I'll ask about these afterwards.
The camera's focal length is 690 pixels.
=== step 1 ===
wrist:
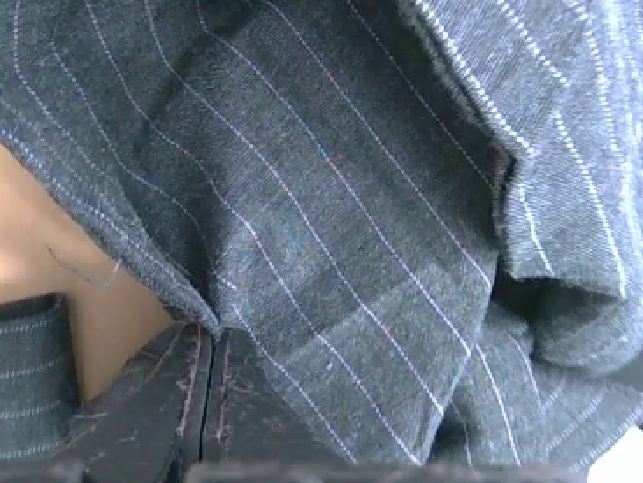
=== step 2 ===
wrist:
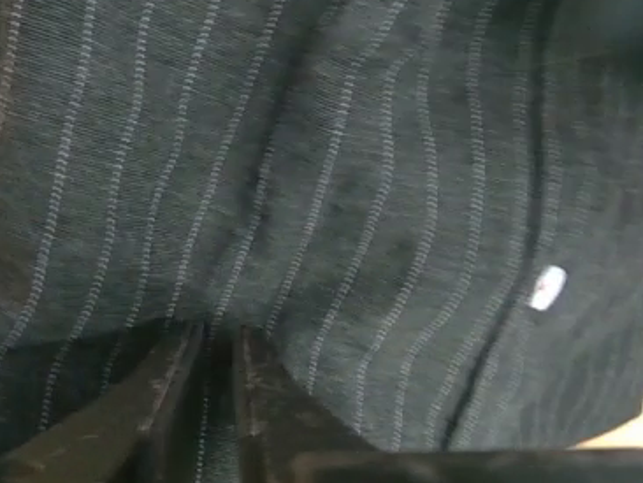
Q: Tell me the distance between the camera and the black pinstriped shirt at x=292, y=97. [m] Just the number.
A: 0.142
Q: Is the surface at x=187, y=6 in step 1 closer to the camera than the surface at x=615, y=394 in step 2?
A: yes
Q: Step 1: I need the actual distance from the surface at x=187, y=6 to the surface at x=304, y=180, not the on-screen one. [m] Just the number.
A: 0.048
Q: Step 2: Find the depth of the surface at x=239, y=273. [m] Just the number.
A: 0.147
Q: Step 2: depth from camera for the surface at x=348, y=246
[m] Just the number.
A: 0.157
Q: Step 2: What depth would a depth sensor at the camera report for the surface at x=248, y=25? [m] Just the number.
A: 0.131
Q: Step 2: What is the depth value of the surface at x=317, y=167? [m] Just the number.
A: 0.147
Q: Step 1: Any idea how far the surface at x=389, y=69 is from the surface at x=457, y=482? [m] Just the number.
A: 0.135
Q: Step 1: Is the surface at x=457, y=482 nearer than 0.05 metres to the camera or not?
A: yes
